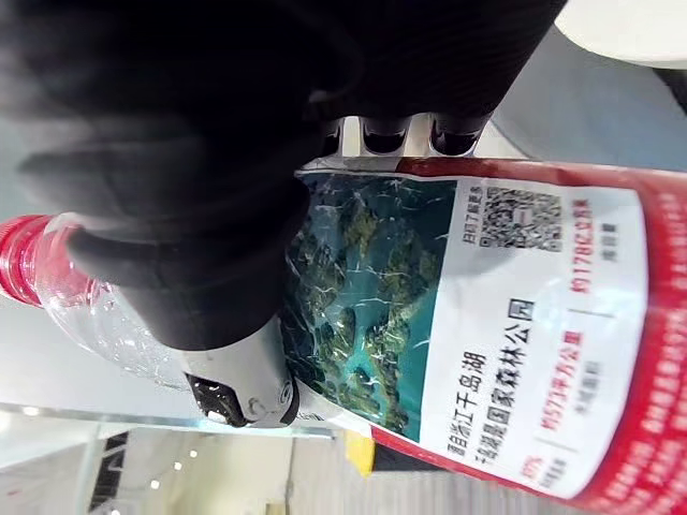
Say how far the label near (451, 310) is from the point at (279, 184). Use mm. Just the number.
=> 42
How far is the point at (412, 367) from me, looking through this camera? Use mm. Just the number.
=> 71
